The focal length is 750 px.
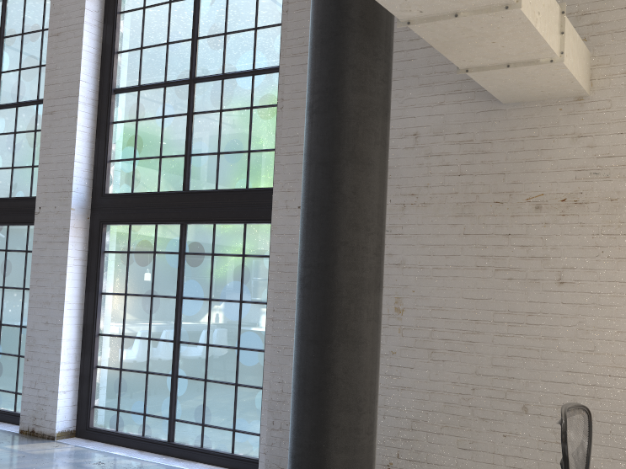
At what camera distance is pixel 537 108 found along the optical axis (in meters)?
5.23

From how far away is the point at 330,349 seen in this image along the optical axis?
14.1 ft

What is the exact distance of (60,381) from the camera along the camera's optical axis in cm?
748

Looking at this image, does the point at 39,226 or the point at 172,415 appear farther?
the point at 39,226

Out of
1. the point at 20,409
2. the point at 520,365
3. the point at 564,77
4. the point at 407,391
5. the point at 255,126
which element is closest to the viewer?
the point at 564,77

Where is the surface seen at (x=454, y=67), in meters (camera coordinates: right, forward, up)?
(1.05, 5.58, 1.24)

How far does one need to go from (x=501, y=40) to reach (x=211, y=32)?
389cm

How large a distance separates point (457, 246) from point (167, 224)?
312cm

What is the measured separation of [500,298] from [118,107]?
181 inches

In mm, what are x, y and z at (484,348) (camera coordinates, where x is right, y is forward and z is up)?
(1212, 5260, -803)

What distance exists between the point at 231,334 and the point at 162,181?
174cm

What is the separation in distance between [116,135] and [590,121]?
15.8 feet

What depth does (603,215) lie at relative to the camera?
4.94 meters

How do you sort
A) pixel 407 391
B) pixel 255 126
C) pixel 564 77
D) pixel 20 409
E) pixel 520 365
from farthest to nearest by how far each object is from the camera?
pixel 20 409 → pixel 255 126 → pixel 407 391 → pixel 520 365 → pixel 564 77

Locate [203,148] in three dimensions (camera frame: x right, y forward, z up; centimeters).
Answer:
(-105, 718, 82)

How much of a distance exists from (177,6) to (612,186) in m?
4.66

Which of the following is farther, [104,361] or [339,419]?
[104,361]

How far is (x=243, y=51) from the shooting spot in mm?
7035

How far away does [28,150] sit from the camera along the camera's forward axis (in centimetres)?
852

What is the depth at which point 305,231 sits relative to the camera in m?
4.47

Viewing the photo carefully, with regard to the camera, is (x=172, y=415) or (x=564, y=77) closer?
(x=564, y=77)

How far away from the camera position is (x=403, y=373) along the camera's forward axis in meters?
5.56

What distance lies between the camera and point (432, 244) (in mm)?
5538
